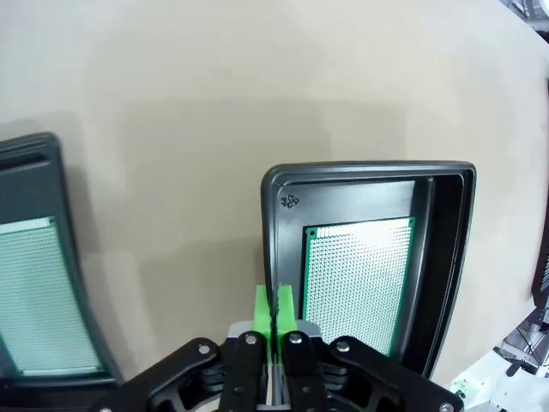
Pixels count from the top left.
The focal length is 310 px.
Which lies at the greater depth: the BCB at (358, 275) or the tray wall at (276, 248)?
(1) the tray wall (2) the BCB
Answer:
2
What distance separates the surface at (336, 51) from the camera?
(1) 21.2 centimeters (2) 5.1 centimeters (3) 43.1 centimeters (4) 10.4 centimeters
Answer:
1
Along the viewing direction, how far away is the surface at (112, 322)?
(1) 66.0 centimeters (2) 34.9 centimeters (3) 18.5 centimeters (4) 9.8 centimeters
Answer:
3
depth from camera for the surface at (371, 99)
(1) 13.3 centimeters (2) 23.1 centimeters (3) 40.2 centimeters
Answer:
2
For the surface at (334, 320) and the surface at (445, 42), whose distance to the camera is larger?
(1) the surface at (334, 320) (2) the surface at (445, 42)
Answer:
2
How far would I have to move to get from the BCB at (358, 275) to the tray wall at (276, 248) in a straight line?
(1) 7.0 centimeters (2) 15.2 centimeters (3) 32.6 centimeters (4) 70.2 centimeters
Answer:
1
Is it the case that the surface at (75, 87) lies farther from the camera than the surface at (389, 44)?
(1) Yes (2) No
Answer:
2
